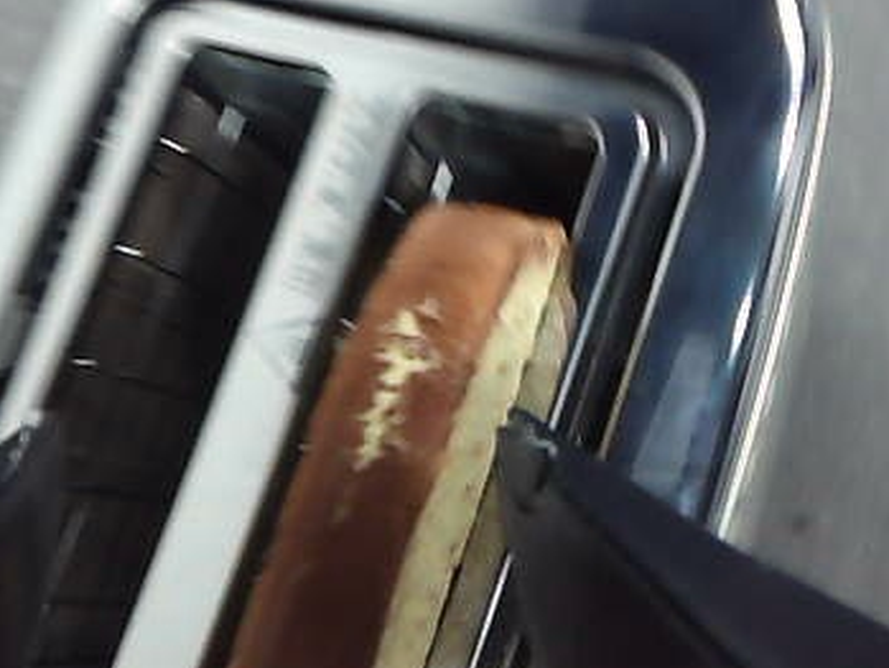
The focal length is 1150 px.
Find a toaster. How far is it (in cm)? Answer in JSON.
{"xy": [340, 24], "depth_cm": 22.9}
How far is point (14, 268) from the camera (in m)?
0.24
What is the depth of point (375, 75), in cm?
22.4
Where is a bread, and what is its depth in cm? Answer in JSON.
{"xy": [462, 312], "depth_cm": 15.9}
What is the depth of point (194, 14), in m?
0.25
